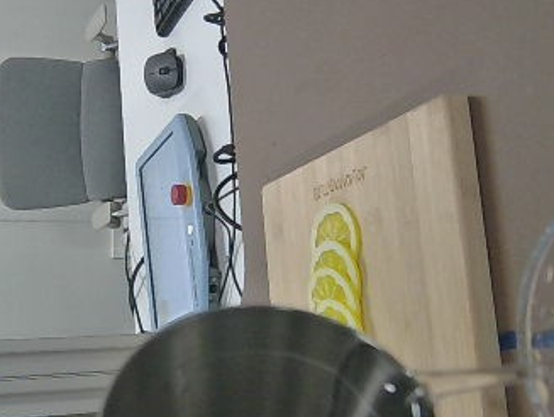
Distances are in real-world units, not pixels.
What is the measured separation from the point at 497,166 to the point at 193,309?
666mm

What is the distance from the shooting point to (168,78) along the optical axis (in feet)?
3.903

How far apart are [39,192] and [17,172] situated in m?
0.083

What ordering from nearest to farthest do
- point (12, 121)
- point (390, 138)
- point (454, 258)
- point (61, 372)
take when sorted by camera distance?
1. point (454, 258)
2. point (390, 138)
3. point (61, 372)
4. point (12, 121)

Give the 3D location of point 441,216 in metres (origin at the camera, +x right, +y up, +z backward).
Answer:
(0.094, -0.005, -0.468)

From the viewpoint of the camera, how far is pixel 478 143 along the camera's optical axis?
46.8 cm

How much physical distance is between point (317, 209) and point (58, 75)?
1.835 meters

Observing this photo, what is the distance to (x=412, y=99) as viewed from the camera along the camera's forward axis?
1.713 feet

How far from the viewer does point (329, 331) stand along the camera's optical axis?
9.64 inches

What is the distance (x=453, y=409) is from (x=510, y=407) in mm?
32

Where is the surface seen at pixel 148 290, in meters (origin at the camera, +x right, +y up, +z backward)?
(-0.200, -0.128, -1.211)

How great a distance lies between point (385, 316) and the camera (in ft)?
1.679

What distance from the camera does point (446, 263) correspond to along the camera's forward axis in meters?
0.463

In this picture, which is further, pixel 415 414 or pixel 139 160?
pixel 139 160

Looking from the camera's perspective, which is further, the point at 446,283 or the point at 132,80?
the point at 132,80

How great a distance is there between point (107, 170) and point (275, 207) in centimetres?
161.5

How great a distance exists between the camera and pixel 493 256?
45.5 cm

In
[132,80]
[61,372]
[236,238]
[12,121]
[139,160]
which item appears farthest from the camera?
[12,121]

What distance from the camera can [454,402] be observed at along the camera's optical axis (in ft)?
1.492

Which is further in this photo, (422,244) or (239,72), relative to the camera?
(239,72)

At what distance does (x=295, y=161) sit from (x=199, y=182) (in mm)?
425

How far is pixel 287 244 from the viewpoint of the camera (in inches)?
24.82

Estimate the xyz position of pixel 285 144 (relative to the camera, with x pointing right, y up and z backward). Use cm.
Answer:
(0.7, 5.3, -67.2)
